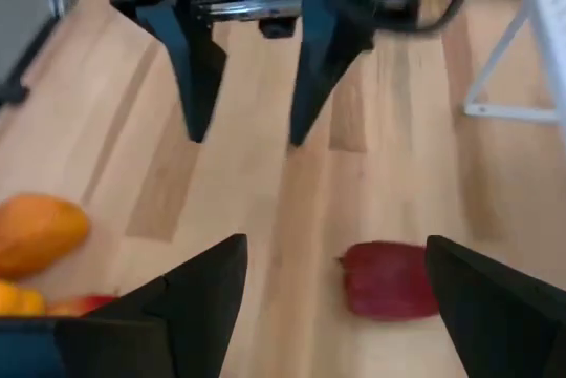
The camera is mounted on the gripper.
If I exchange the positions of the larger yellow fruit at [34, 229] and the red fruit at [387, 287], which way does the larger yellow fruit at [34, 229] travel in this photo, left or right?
Right.

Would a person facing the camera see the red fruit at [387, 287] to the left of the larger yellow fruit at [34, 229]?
Yes.

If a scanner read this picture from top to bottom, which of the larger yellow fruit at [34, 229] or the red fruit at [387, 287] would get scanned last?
The red fruit.

